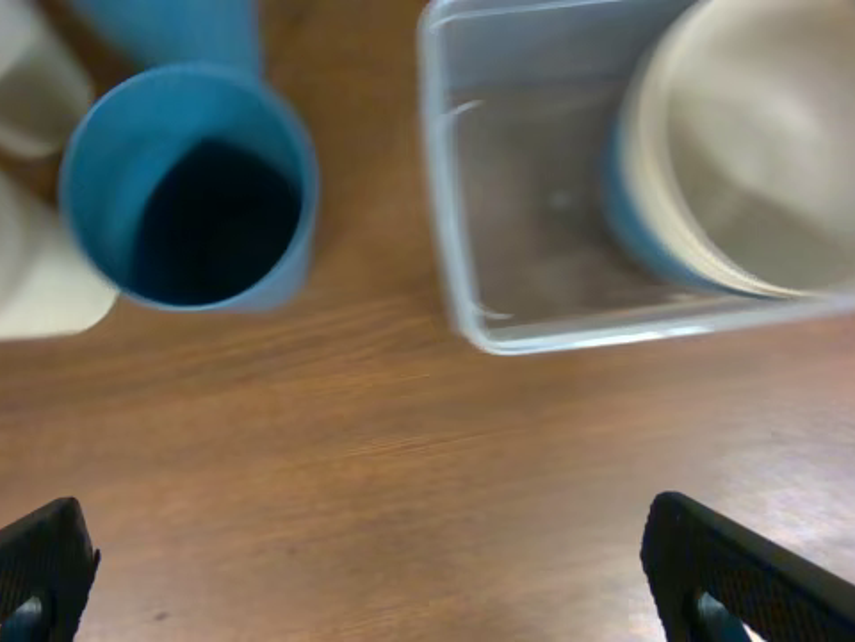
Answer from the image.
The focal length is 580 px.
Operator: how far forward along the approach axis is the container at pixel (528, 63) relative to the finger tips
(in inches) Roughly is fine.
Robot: About 13 inches
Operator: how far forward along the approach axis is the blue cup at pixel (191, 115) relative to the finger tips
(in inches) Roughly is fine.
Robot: About 7 inches
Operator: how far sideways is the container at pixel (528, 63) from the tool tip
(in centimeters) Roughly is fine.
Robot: Right 10 centimeters
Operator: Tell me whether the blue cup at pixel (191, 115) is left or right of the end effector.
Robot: Left
